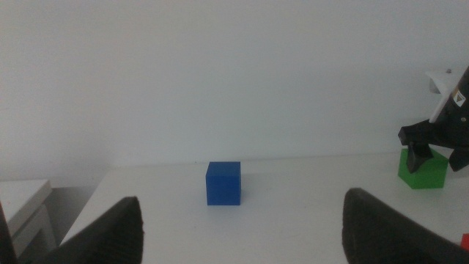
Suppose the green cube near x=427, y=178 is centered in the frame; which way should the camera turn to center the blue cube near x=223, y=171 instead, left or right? left
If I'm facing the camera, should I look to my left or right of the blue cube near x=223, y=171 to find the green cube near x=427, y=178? left
